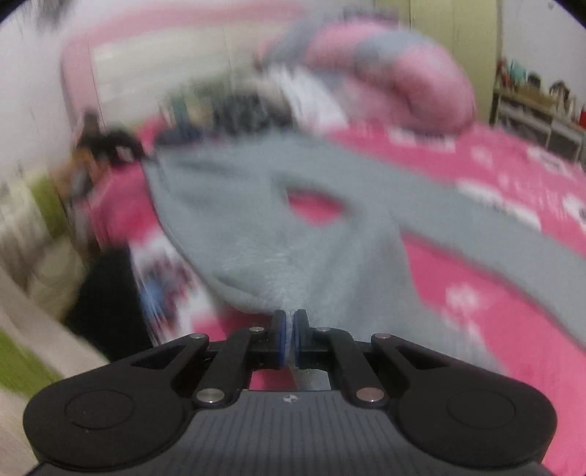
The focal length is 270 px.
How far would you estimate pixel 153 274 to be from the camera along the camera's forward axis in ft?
1.080

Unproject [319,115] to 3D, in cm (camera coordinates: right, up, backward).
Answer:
(8.3, 40.3, -73.9)

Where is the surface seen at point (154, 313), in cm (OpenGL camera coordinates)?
(-16.6, -7.4, -29.5)

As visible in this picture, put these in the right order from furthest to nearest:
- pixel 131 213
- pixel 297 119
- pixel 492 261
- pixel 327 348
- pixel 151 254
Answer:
pixel 297 119 > pixel 131 213 > pixel 151 254 > pixel 492 261 > pixel 327 348

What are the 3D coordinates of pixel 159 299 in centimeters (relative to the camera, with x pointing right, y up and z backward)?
(-16.1, -5.8, -30.3)

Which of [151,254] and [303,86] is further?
[303,86]

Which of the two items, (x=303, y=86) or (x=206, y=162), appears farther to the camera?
(x=303, y=86)

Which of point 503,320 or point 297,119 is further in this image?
point 297,119

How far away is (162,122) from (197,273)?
0.882 m

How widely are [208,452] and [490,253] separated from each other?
1.331 feet

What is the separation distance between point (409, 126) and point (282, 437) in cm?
85.5

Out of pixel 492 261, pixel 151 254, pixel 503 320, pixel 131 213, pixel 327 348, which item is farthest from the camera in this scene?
pixel 131 213

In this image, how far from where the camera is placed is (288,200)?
16.96 inches

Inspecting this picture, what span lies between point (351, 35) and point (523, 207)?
2.307 feet

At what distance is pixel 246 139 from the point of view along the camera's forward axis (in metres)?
0.693

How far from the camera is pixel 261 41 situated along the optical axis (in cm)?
109.5

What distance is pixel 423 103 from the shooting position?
0.625 metres

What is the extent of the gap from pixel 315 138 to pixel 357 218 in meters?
0.346

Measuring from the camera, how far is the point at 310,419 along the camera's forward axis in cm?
5.0

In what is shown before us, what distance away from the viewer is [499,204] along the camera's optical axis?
16.33 inches

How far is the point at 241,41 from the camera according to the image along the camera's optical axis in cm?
103.3

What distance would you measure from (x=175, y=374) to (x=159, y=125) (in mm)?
1062

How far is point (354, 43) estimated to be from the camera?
64.4cm
